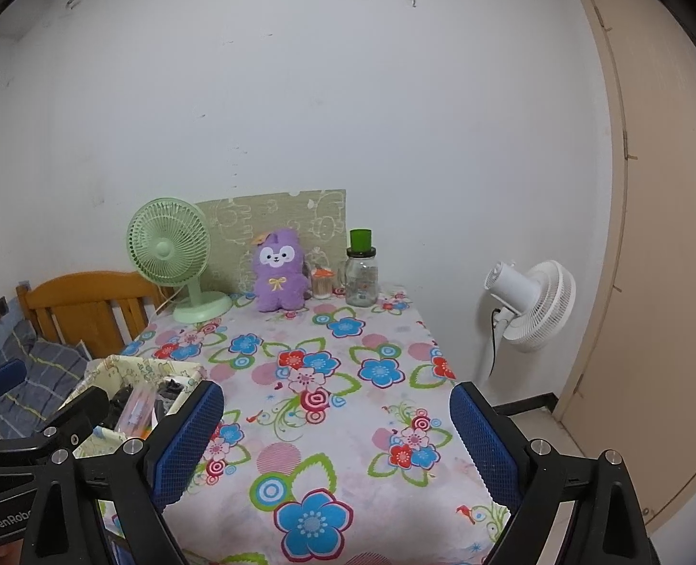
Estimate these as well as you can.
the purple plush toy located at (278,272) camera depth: 71.6 centimetres
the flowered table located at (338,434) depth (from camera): 36.0 centimetres
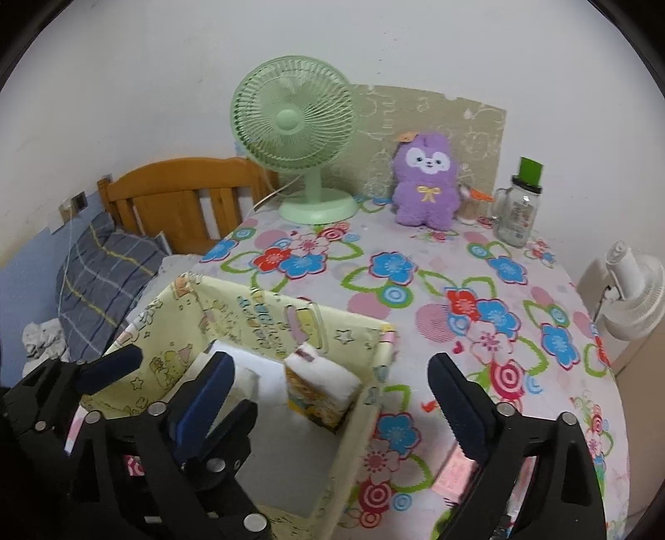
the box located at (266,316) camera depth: 19.9 centimetres
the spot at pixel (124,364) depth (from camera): 11.9 centimetres
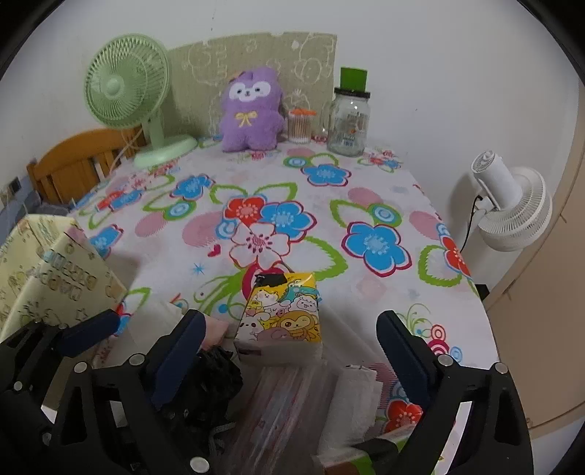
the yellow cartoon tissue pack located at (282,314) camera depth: 13.5 centimetres
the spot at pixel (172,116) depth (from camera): 49.2 centimetres
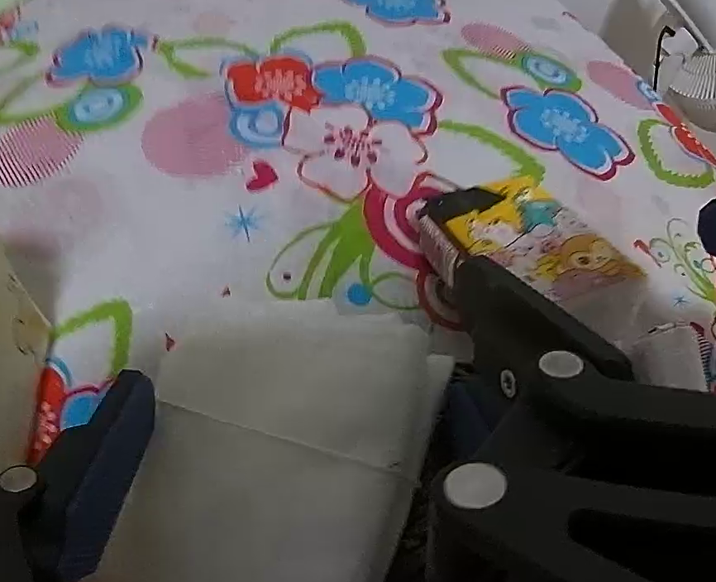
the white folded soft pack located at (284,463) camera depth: 10.5 centimetres
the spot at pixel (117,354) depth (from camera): 15.5 centimetres
